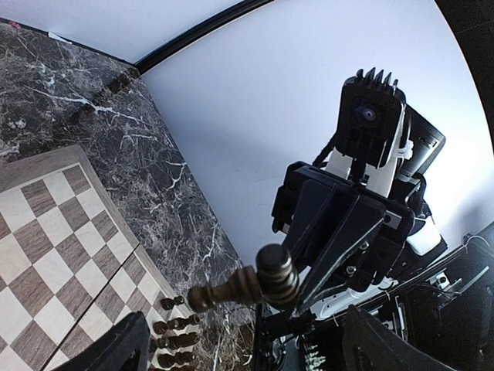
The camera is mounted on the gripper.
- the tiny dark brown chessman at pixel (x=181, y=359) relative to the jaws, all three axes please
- left: 6.2 cm / down: 16.0 cm / forward: 7.0 cm
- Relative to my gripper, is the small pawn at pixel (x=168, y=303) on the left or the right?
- left
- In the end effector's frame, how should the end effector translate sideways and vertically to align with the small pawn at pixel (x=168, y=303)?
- left: 8.8 cm / down: 15.6 cm
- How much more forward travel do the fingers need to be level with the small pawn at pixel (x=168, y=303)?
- around 14.3 cm
